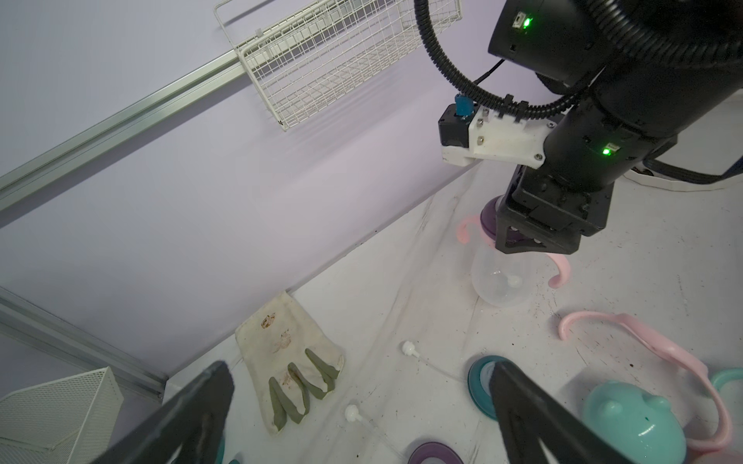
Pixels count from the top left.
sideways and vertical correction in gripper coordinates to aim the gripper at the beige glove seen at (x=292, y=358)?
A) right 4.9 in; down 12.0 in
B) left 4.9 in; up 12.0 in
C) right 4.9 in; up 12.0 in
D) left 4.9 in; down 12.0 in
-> D) left 4.9 in; down 12.0 in
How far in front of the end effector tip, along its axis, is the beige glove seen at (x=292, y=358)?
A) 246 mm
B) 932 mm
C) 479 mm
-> A) 246 mm
